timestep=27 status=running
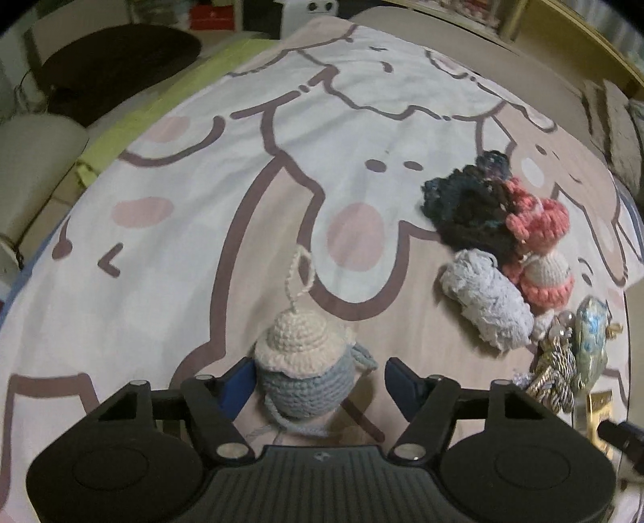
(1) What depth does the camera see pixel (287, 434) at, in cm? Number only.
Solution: 15.9
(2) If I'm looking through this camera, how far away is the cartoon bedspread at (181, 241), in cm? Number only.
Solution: 18.3
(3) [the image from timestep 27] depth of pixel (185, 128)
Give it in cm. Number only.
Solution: 22.8
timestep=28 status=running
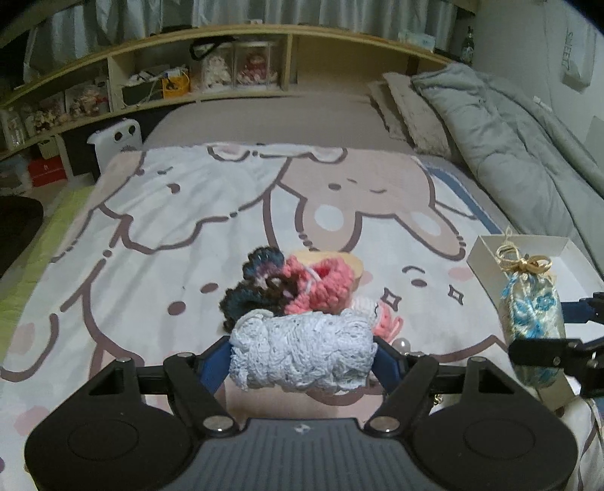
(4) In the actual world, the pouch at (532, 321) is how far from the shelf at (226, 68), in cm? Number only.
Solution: 123.3
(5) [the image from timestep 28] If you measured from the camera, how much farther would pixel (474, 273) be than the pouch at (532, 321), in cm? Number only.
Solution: 23.4
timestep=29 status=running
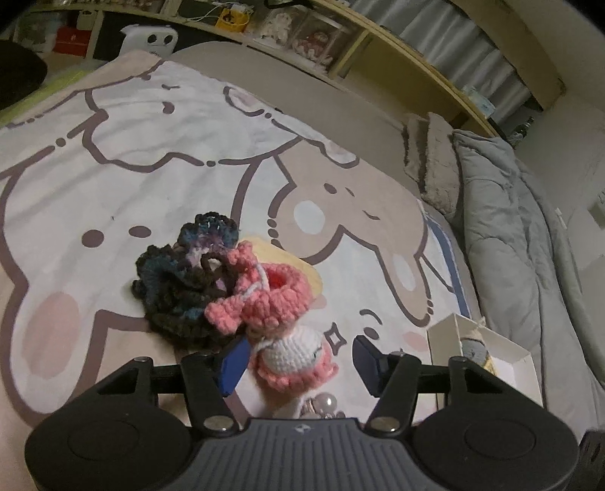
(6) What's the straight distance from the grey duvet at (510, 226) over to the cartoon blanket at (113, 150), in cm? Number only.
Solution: 87.3
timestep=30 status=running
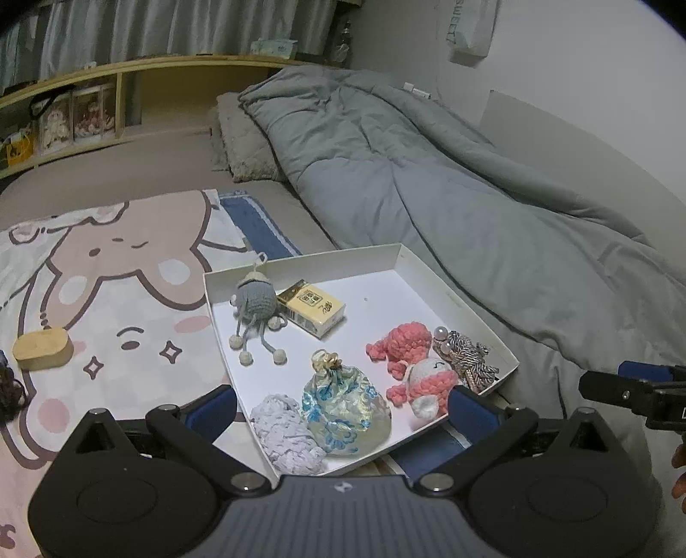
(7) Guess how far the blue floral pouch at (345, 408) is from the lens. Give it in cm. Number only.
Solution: 29.5
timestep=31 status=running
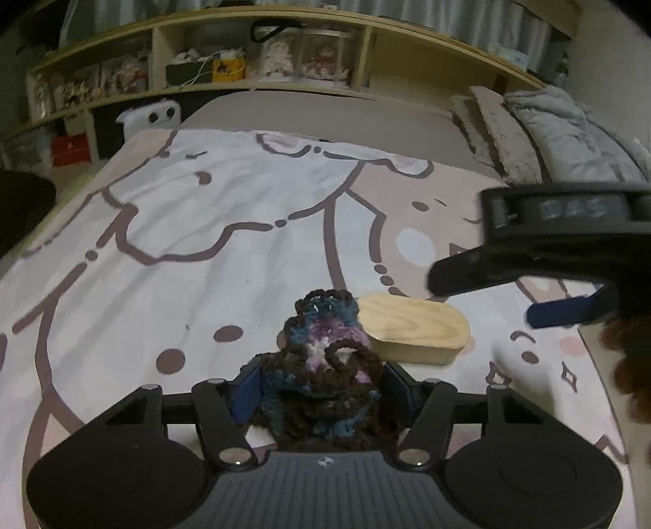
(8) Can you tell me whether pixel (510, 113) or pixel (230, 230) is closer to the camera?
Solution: pixel (230, 230)
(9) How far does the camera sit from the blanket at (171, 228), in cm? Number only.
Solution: 26.1
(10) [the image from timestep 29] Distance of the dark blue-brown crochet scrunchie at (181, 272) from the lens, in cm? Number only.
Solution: 15.7
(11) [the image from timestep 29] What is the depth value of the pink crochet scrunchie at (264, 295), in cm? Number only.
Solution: 15.9
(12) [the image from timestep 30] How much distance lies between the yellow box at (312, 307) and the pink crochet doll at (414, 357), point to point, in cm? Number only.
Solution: 13.5
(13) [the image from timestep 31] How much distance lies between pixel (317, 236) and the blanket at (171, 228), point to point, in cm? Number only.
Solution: 14.5
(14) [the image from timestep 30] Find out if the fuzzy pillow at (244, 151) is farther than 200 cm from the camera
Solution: no
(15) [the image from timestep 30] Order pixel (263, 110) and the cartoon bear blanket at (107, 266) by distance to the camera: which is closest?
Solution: cartoon bear blanket at (107, 266)
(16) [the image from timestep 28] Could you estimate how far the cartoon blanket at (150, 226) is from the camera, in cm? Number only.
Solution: 35.6
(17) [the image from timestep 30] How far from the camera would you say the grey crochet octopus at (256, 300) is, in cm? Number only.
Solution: 35.7
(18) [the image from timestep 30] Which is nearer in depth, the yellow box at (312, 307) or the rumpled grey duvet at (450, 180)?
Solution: yellow box
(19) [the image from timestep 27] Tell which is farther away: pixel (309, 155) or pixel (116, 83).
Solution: pixel (116, 83)
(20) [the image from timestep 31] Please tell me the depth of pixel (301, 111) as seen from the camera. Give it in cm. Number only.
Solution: 64.3
